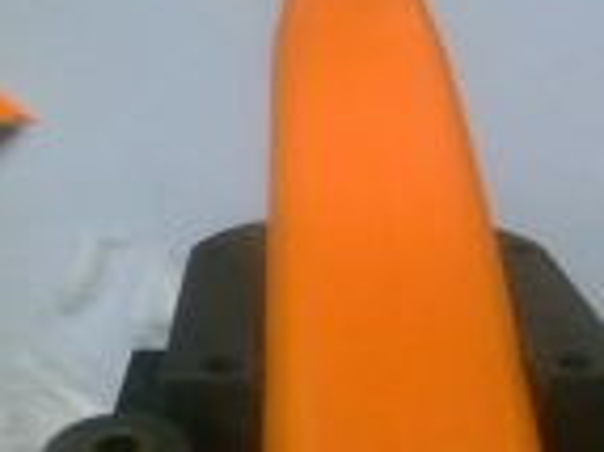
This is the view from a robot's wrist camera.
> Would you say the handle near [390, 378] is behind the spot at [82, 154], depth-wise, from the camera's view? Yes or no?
no
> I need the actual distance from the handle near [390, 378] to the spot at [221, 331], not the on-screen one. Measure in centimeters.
about 1.8 centimeters
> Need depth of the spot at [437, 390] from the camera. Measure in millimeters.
about 75 millimeters
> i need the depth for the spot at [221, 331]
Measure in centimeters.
about 8.6 centimeters
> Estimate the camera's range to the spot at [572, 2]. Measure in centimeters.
about 30.4 centimeters
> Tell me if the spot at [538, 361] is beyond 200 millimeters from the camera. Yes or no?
no
